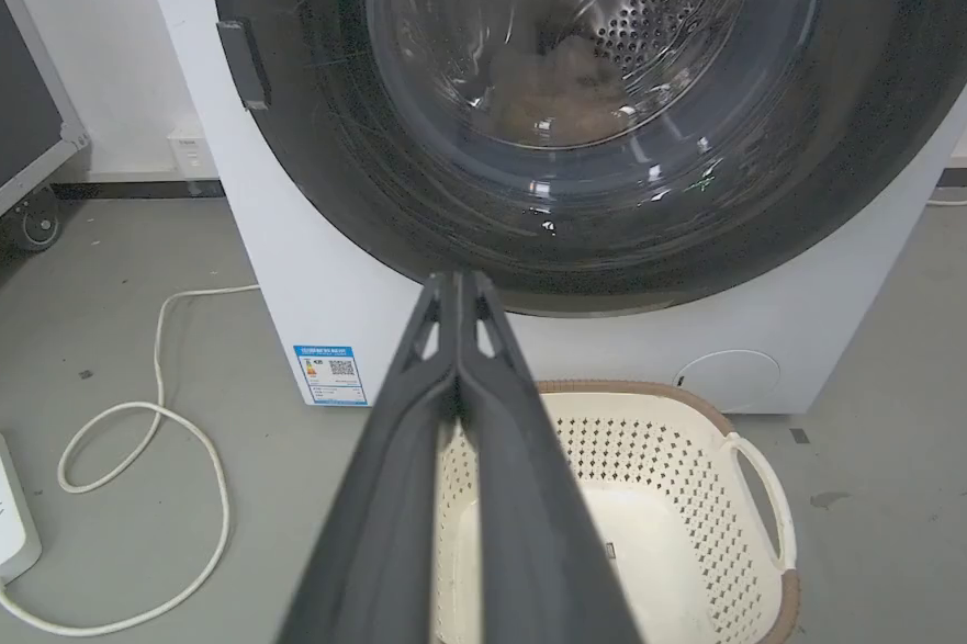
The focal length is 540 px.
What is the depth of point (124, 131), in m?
1.097
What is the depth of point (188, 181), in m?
1.158
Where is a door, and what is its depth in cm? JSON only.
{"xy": [338, 147], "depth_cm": 41.4}
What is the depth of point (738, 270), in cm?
43.3
